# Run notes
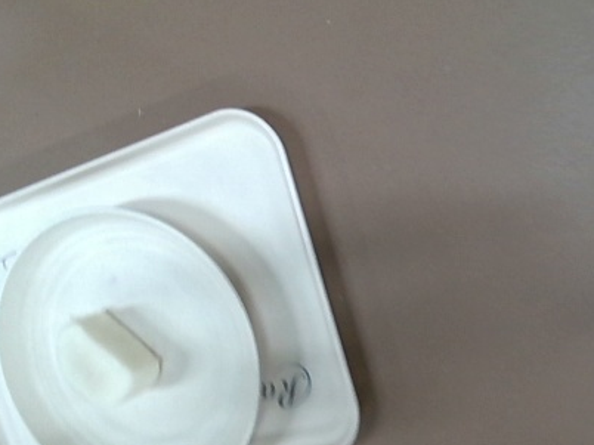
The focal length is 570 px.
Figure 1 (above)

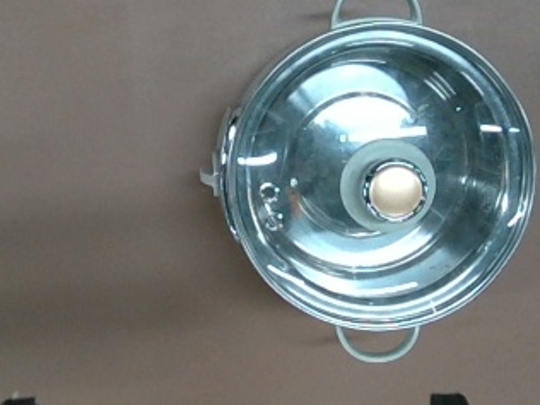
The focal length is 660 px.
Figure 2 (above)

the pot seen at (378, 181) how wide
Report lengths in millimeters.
245 millimetres
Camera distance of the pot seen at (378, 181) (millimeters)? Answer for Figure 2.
464 millimetres
